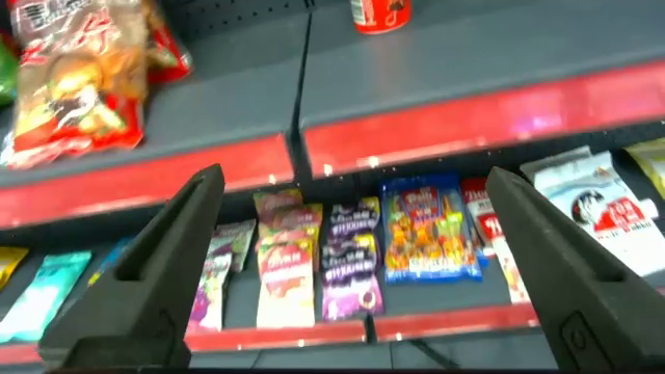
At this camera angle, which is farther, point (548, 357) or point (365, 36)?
point (548, 357)

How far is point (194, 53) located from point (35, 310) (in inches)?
27.28

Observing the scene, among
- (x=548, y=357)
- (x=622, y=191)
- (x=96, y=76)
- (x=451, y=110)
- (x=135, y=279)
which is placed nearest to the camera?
(x=135, y=279)

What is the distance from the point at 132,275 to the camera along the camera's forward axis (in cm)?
8.4

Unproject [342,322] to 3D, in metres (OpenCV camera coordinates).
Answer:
(0.017, 0.219, 0.589)

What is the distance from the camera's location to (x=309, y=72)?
1.177 feet

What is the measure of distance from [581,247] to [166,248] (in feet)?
0.353

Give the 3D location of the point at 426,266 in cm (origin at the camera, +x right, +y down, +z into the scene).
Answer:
(16.2, 12.2, 58.5)

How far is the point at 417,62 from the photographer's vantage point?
1.037 feet

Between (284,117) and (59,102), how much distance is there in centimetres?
24.0

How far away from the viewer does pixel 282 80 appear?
0.362m

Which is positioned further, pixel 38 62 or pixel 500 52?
pixel 38 62

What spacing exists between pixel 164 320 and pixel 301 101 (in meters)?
0.264

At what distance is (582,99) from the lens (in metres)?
0.256

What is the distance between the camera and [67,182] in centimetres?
34.4

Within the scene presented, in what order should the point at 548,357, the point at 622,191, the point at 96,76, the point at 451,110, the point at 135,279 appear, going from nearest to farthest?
the point at 135,279 → the point at 451,110 → the point at 96,76 → the point at 622,191 → the point at 548,357

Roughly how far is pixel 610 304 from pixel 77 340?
10.9cm

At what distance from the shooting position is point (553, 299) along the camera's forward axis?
0.090 m

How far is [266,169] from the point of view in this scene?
31.1cm

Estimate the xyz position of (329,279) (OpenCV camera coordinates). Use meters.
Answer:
(-0.004, 0.156, 0.629)

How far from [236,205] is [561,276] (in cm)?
78.1

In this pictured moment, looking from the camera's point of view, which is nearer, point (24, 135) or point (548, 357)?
point (24, 135)

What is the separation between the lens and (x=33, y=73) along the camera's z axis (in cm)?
37.0
